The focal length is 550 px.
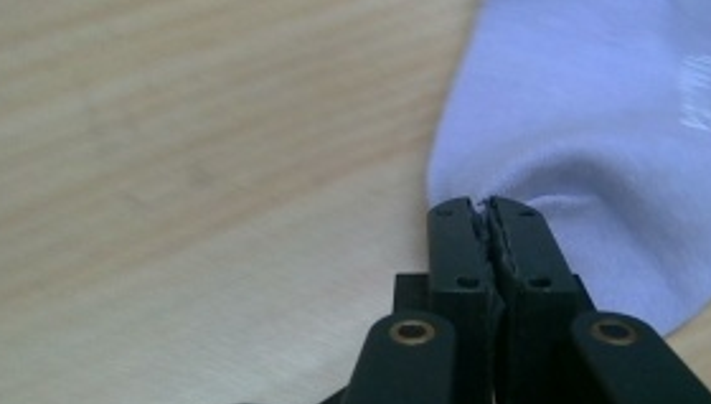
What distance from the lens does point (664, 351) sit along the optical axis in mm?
63

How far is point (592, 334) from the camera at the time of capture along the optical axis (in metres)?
0.068

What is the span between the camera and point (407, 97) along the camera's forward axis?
0.152 m

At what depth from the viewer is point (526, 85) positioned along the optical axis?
0.475 ft

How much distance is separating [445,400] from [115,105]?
0.424ft

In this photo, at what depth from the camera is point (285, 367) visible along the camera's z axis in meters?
0.124

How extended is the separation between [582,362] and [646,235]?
6.5 centimetres

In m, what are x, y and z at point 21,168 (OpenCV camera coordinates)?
(-0.082, -0.008, 0.148)

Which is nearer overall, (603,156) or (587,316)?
(587,316)

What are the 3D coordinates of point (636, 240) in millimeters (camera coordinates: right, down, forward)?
(63, 8, 117)

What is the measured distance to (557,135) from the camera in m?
0.128

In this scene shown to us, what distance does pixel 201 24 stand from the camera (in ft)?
0.542

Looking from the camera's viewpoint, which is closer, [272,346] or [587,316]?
[587,316]

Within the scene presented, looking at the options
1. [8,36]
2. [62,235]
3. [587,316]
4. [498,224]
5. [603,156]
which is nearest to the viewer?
[587,316]

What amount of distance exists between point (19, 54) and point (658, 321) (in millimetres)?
176

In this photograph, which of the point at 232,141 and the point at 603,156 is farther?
the point at 232,141

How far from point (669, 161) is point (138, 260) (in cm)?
12.7

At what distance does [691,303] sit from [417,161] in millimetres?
73

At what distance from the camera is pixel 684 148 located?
0.413 feet

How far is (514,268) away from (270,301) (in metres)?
0.067

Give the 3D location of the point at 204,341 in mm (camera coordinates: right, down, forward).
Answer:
(-33, 31, 127)

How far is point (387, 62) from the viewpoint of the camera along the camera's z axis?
15.7 cm

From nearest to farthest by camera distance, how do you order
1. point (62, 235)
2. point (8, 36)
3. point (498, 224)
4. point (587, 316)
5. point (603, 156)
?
point (587, 316) → point (498, 224) → point (603, 156) → point (62, 235) → point (8, 36)
